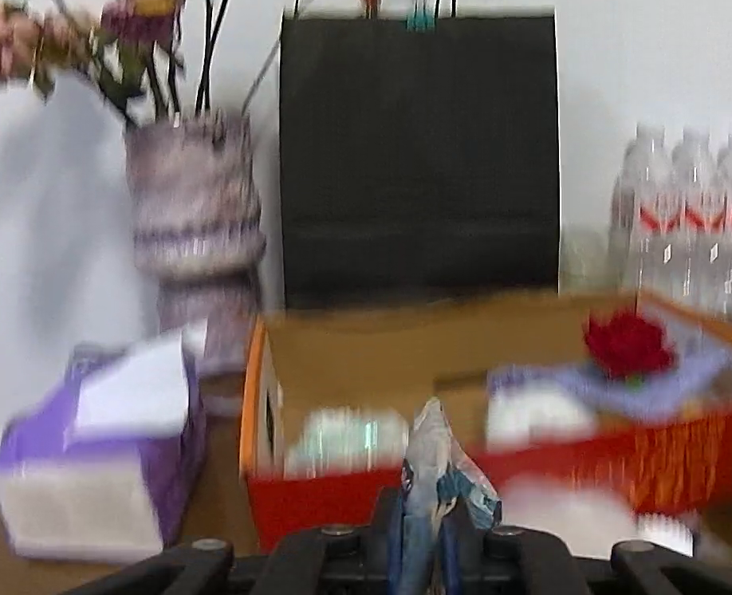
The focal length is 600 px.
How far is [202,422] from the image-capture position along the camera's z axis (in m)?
0.40

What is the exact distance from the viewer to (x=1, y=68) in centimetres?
37.5

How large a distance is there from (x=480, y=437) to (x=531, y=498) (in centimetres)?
15.8

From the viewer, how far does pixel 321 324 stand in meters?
0.46

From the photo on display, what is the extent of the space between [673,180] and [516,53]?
0.24 meters

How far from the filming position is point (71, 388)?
34.5 centimetres

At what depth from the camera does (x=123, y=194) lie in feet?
2.10

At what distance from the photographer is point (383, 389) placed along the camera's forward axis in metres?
0.48

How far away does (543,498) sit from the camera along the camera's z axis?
0.24 meters

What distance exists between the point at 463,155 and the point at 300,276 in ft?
0.60

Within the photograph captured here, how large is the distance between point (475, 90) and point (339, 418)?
32.3 cm

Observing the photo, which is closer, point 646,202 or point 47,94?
point 47,94

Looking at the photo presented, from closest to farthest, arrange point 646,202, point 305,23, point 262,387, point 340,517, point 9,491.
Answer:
point 340,517, point 9,491, point 262,387, point 305,23, point 646,202

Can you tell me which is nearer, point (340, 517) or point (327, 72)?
point (340, 517)

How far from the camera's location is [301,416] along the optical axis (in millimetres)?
449

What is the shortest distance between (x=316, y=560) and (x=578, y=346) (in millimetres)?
448

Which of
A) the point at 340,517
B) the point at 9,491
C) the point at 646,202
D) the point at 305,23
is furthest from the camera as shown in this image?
the point at 646,202

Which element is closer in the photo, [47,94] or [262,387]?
[262,387]

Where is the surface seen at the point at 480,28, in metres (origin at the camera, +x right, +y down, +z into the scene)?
(0.099, -0.249, 0.502)

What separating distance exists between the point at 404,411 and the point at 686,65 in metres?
0.53

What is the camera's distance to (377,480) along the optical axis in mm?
243

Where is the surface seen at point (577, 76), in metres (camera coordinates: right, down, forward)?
(0.231, -0.254, 0.609)

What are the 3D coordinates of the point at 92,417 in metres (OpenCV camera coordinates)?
(-0.153, 0.063, 0.302)
